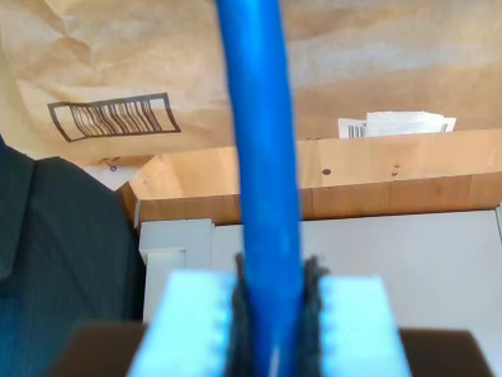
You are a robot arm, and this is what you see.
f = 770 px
<question>What is the longest measurement of the barcode located at (x=146, y=114) in cm? Roughly is fine.</question>
<answer>7 cm</answer>
